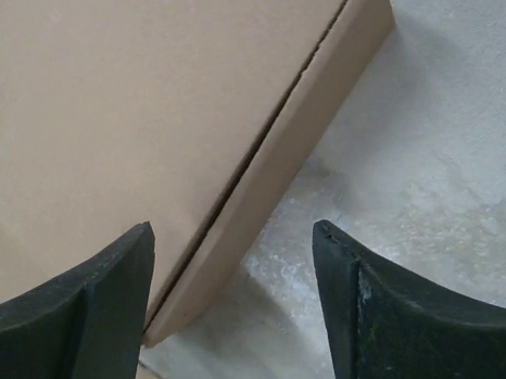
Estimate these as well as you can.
[request] What is the depth gap between the gripper fingertips and the box located at <93, 75>, along the approach direction only?
A) 7 centimetres
B) 4 centimetres
C) 1 centimetre
D) 2 centimetres
[reply] A)
[request] What's the sideways correction so the jaws line up with the box located at <93, 75>?
A) right 6 centimetres
B) left 6 centimetres
[reply] B)
